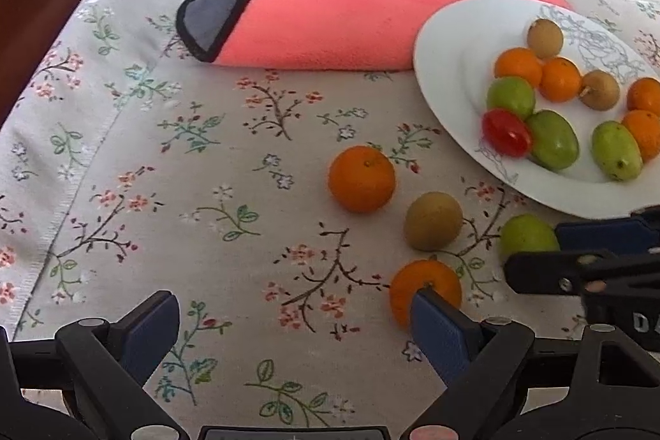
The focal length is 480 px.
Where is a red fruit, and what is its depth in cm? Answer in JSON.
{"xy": [506, 132], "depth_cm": 23.3}
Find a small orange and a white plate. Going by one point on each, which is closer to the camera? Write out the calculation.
Small orange: at (360, 178), depth ≈ 22.4 cm
White plate: at (460, 43), depth ≈ 30.2 cm
Compare the depths: 22.4 < 30.2
Answer: small orange
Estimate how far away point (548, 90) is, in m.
0.268
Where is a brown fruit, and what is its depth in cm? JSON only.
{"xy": [601, 92], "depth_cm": 25.7}
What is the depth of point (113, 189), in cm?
25.4
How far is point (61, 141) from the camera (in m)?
0.261
